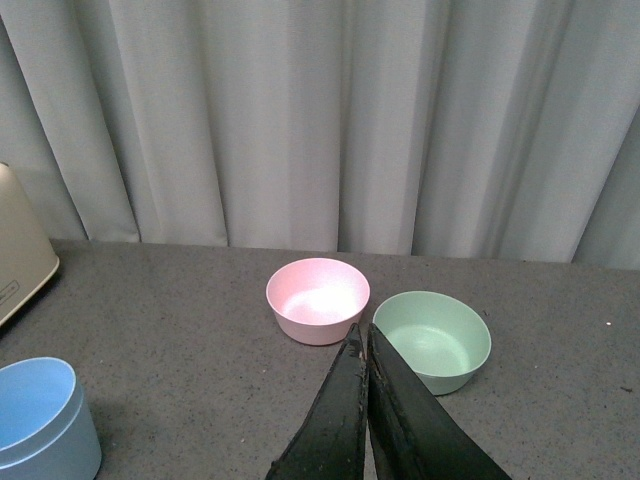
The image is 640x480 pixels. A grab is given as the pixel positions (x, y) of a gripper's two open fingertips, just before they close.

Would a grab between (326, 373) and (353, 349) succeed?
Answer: No

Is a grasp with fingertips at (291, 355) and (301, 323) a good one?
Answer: Yes

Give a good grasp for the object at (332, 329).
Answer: [[280, 355], [300, 318]]

